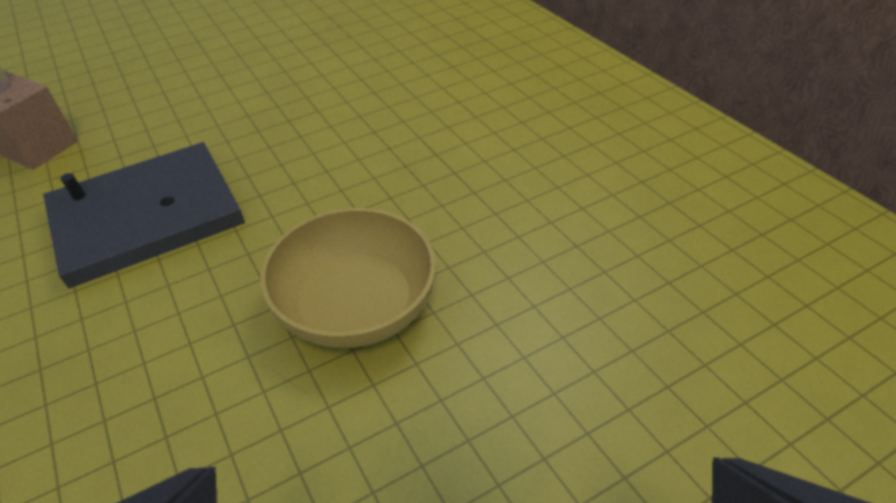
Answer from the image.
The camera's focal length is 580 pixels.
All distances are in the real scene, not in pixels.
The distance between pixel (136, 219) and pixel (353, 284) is 5.4 inches.
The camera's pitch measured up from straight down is 45°.
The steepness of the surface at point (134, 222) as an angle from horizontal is 0°.
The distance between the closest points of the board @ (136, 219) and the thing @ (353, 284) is 2.0 inches.
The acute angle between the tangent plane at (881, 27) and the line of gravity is 0°.
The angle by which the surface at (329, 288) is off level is 0°.
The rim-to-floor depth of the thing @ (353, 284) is 0.8 inches.
